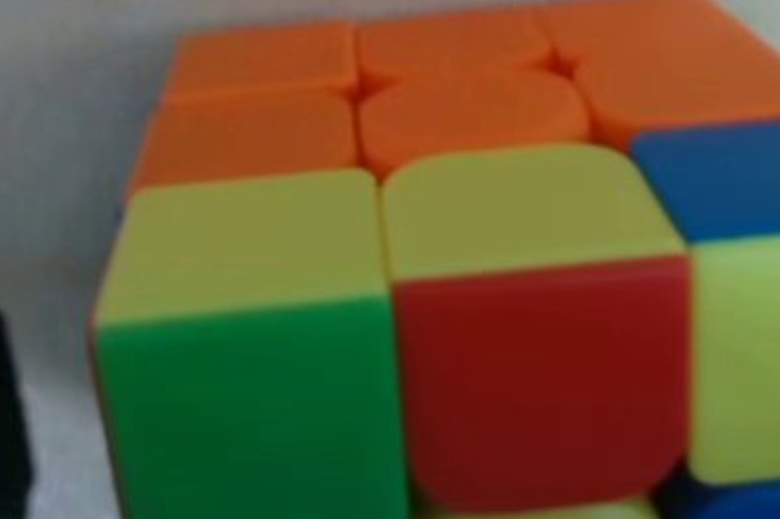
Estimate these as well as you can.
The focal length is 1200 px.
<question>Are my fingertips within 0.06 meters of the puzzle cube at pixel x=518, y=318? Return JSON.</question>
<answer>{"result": true}</answer>
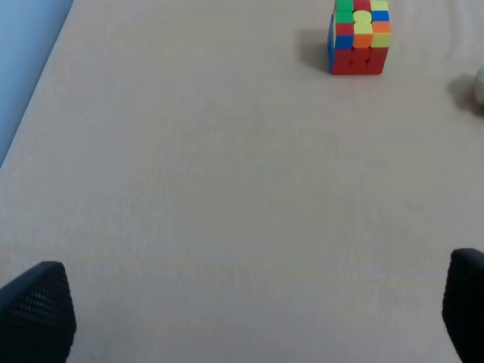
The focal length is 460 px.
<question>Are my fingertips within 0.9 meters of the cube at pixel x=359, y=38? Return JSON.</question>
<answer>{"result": true}</answer>
